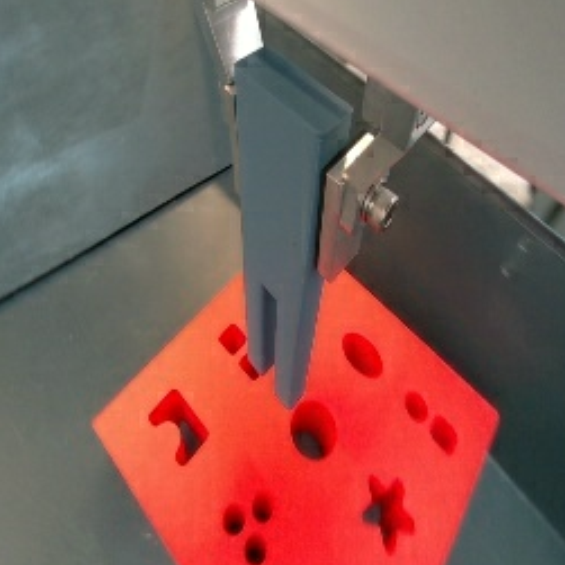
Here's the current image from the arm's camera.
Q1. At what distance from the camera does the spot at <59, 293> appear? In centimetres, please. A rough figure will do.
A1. 36 cm

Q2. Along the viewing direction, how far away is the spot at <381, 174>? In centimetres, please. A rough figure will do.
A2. 11 cm

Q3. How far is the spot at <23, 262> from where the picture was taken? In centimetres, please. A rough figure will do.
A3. 35 cm

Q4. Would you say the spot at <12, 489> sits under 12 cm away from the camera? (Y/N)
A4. N

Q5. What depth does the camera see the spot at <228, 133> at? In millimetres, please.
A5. 473 mm

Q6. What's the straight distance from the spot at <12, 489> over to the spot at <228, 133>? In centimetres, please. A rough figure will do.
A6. 37 cm

